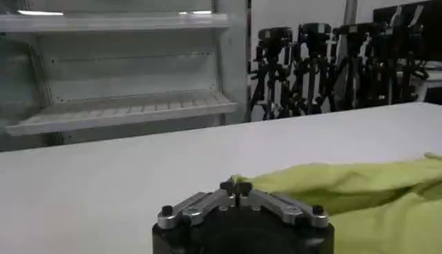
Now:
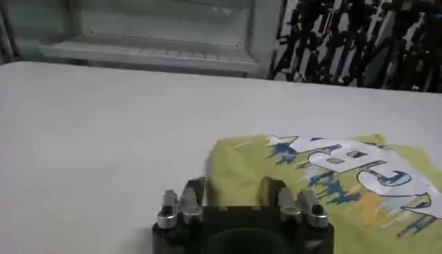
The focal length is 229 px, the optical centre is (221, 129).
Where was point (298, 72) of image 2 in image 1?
[273, 103]
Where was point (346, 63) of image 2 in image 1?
[315, 86]
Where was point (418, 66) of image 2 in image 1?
[378, 78]
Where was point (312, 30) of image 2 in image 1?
[278, 63]
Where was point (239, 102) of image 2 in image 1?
[231, 155]
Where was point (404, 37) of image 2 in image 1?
[359, 55]
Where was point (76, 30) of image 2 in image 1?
[45, 102]
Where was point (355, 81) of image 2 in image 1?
[327, 99]
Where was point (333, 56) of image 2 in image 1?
[302, 82]
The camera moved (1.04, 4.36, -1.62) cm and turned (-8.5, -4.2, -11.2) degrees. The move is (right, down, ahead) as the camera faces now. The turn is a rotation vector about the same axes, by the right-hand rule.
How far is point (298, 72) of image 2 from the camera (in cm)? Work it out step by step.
In image 1: (273, 103)
Lens distortion: small
Without the rotation = (273, 103) rotated by (8.5, 4.2, 11.2) degrees = (300, 80)
Parallax in y = 80 - 72 = 8 px, too small to triangulate
Depth ≈ 114.8 cm
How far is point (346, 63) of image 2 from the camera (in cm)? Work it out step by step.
In image 1: (315, 86)
Lens distortion: small
Without the rotation = (315, 86) rotated by (8.5, 4.2, 11.2) degrees = (349, 70)
Parallax in y = 70 - 63 = 7 px, too small to triangulate
Depth ≈ 135.1 cm
